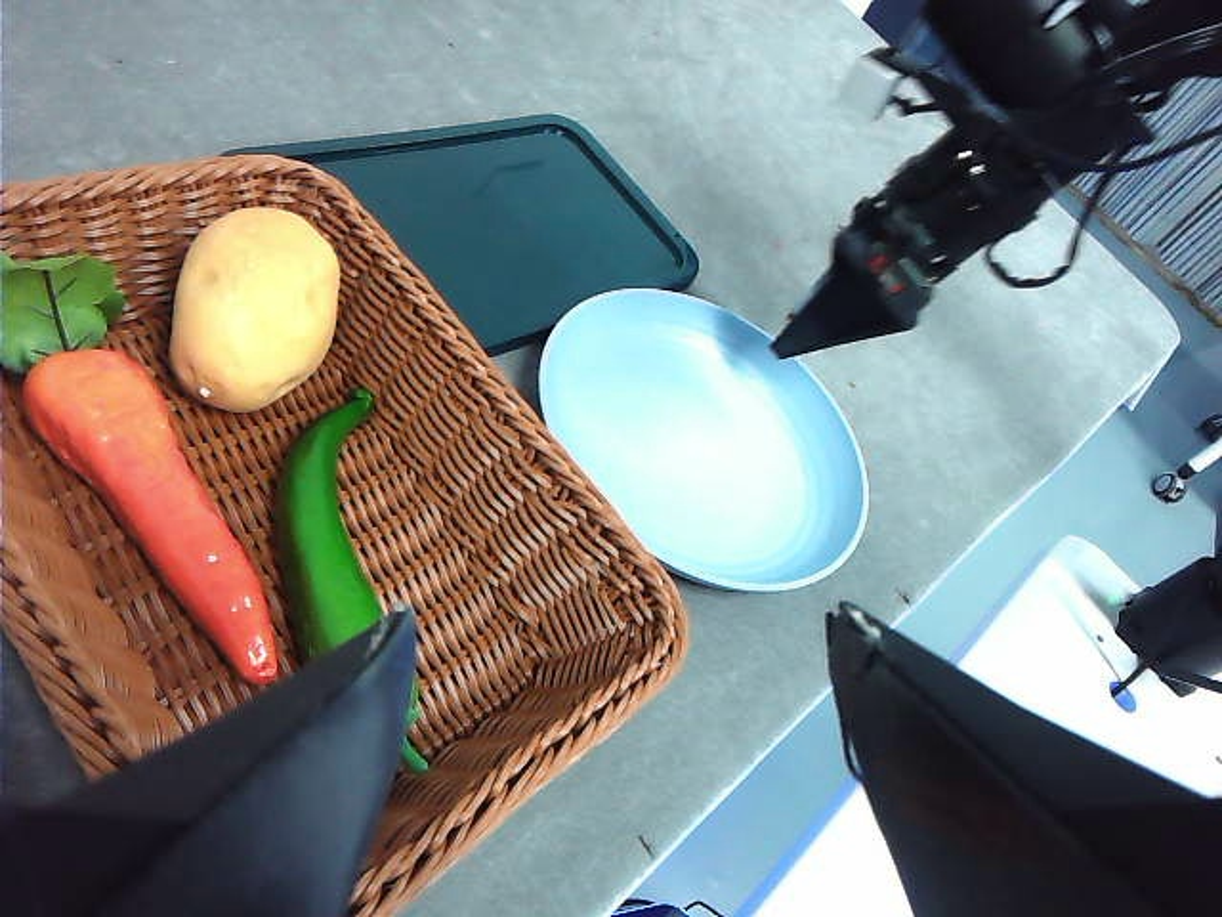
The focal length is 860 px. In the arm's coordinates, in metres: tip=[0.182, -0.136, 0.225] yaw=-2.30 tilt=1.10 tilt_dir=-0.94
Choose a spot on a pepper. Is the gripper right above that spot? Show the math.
Pepper: pixel (331, 566)
Going straight down, the gripper lands at: (419, 885)
Offset right in the image ≈ -0.044 m
Offset up in the image ≈ 0.105 m
Image right, in the arm's axes = (cos(yaw), sin(yaw)) = (cos(-2.30), sin(-2.30)) = (-0.666, -0.746)
Image up, in the arm's axes = (-sin(yaw), cos(yaw)) = (0.746, -0.666)
Move = offset right × image right + offset up × image up = -0.044 × (-0.666, -0.746) + 0.105 × (0.746, -0.666) = (0.108, -0.037) m
New position = tip + move = (0.182, -0.136) + (0.108, -0.037) = (0.290, -0.173) m
Distance to move = √(0.108² + (-0.037)²) = 0.114 m
Lined up (within 0.02 m)? 0.114 ≥ 0.02, so no
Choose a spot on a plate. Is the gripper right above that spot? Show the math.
Plate: pixel (764, 543)
Going straight down, the gripper lands at: (419, 885)
Offset right in the image ≈ 0.170 m
Offset up in the image ≈ 0.200 m
Image right, in the arm's axes = (cos(yaw), sin(yaw)) = (cos(-2.30), sin(-2.30)) = (-0.666, -0.746)
Image up, in the arm's axes = (-sin(yaw), cos(yaw)) = (0.746, -0.666)
Move = offset right × image right + offset up × image up = 0.170 × (-0.666, -0.746) + 0.200 × (0.746, -0.666) = (0.036, -0.260) m
New position = tip + move = (0.182, -0.136) + (0.036, -0.260) = (0.218, -0.396) m
Distance to move = √(0.036² + (-0.260)²) = 0.262 m
Lined up (within 0.02 m)? 0.262 ≥ 0.02, so no
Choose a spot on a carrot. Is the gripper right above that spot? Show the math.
Carrot: pixel (153, 509)
Going straight down, the gripper lands at: (419, 885)
Offset right in the image ≈ -0.104 m
Offset up in the image ≈ 0.111 m
Image right, in the arm's axes = (cos(yaw), sin(yaw)) = (cos(-2.30), sin(-2.30)) = (-0.666, -0.746)
Image up, in the arm's axes = (-sin(yaw), cos(yaw)) = (0.746, -0.666)
Move = offset right × image right + offset up × image up = -0.104 × (-0.666, -0.746) + 0.111 × (0.746, -0.666) = (0.152, 0.004) m
New position = tip + move = (0.182, -0.136) + (0.152, 0.004) = (0.334, -0.132) m
Distance to move = √(0.152² + 0.004²) = 0.152 m
Lined up (within 0.02 m)? 0.152 ≥ 0.02, so no
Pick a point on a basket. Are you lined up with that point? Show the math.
Basket: pixel (516, 554)
Going straight down, the gripper lands at: (419, 885)
Offset right in the image ≈ 0.027 m
Offset up in the image ≈ 0.138 m
Image right, in the arm's axes = (cos(yaw), sin(yaw)) = (cos(-2.30), sin(-2.30)) = (-0.666, -0.746)
Image up, in the arm's axes = (-sin(yaw), cos(yaw)) = (0.746, -0.666)
Move = offset right × image right + offset up × image up = 0.027 × (-0.666, -0.746) + 0.138 × (0.746, -0.666) = (0.085, -0.112) m
New position = tip + move = (0.182, -0.136) + (0.085, -0.112) = (0.267, -0.248) m
Distance to move = √(0.085² + (-0.112)²) = 0.141 m
Lined up (within 0.02 m)? 0.141 ≥ 0.02, so no
